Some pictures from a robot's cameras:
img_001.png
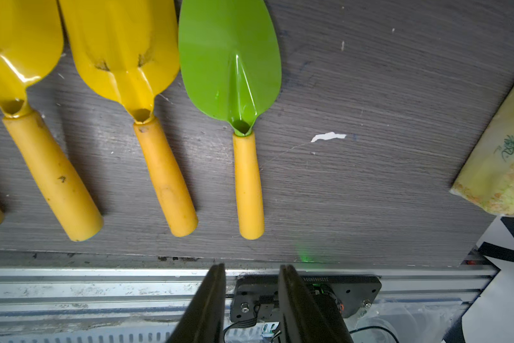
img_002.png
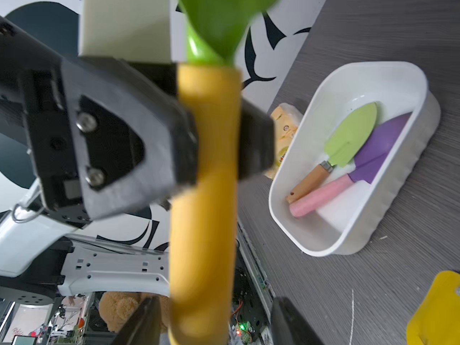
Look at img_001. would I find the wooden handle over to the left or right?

Left

